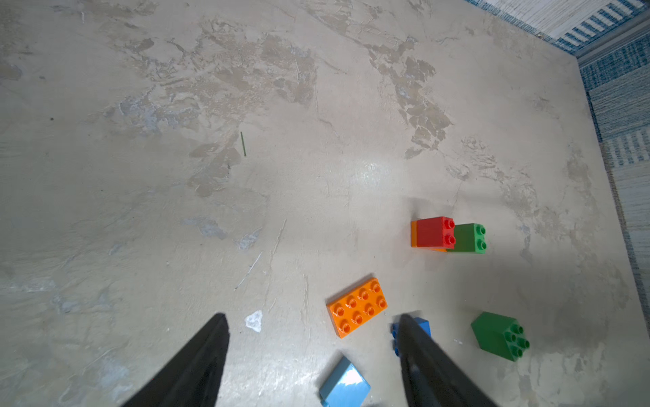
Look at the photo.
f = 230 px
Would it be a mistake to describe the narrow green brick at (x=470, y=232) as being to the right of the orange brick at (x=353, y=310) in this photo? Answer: no
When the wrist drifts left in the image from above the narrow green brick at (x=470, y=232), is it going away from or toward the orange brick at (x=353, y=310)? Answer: toward
